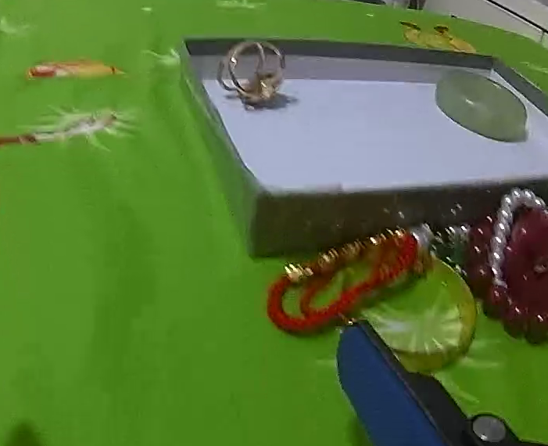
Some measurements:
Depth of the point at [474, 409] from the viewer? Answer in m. 0.158
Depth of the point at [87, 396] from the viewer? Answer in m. 0.138
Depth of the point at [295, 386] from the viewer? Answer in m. 0.157
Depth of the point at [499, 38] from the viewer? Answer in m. 0.609
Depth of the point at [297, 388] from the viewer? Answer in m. 0.156
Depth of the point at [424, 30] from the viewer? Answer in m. 0.541
